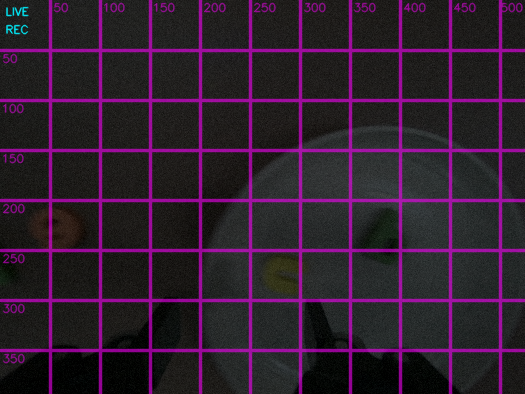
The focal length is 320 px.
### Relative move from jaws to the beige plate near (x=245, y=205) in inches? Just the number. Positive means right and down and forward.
[0.0, -2.1, 0.7]

